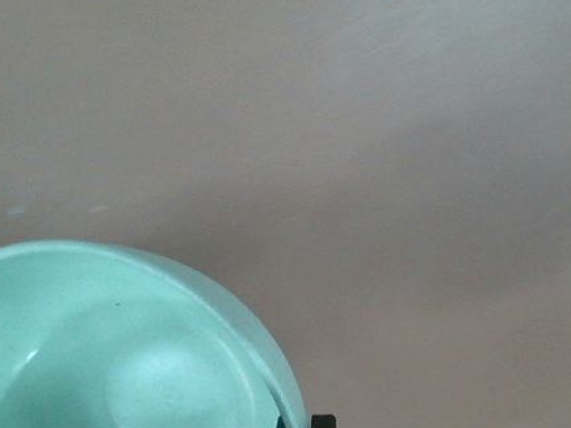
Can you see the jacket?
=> no
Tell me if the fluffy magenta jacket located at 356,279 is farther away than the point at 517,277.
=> not in view
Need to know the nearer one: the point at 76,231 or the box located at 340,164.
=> not in frame
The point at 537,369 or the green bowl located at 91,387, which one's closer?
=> the green bowl located at 91,387
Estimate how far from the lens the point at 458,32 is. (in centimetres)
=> 33.4 cm
